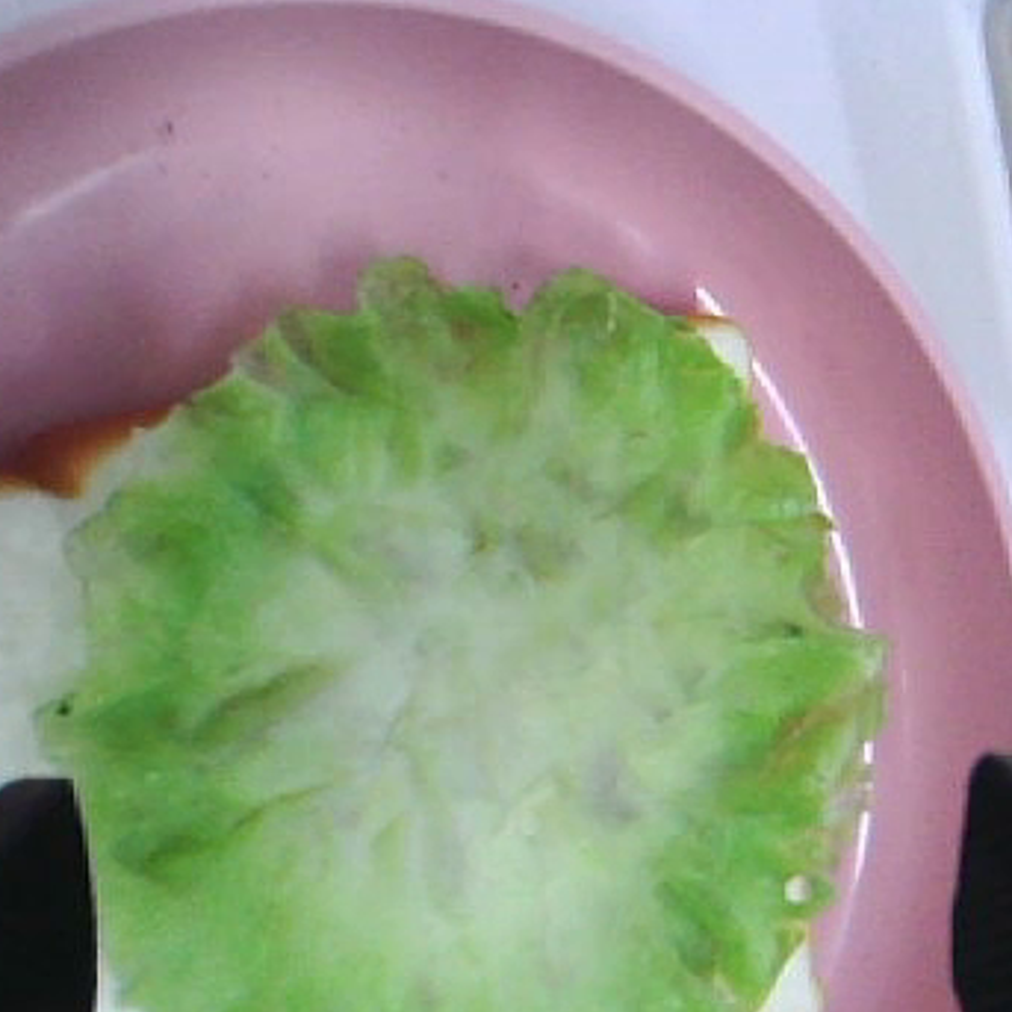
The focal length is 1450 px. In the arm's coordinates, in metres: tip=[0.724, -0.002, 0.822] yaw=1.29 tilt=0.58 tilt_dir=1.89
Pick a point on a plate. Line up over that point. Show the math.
Plate: pixel (45, 240)
Going straight down, the gripper lands at: (260, 727)
Gap right in the picture ≈ -0.020 m
Gap up in the picture ≈ 0.059 m
Picture right, in the arm's axes = (cos(yaw), sin(yaw)) = (cos(1.29), sin(1.29)) = (0.277, 0.961)
Picture up, in the arm's axes = (-sin(yaw), cos(yaw)) = (-0.961, 0.277)
Move = gap right * picture right + gap up * picture up = -0.020 * (0.277, 0.961) + 0.059 * (-0.961, 0.277) = (-0.062, -0.003) m
Target = tip + move = (0.724, -0.002) + (-0.062, -0.003) = (0.662, -0.005) m
Length of the move = sqrt((-0.062)^2 + (-0.003)^2) = 0.062 m
Lined up before moving (within 0.02 m)? 0.062 >= 0.02, so no
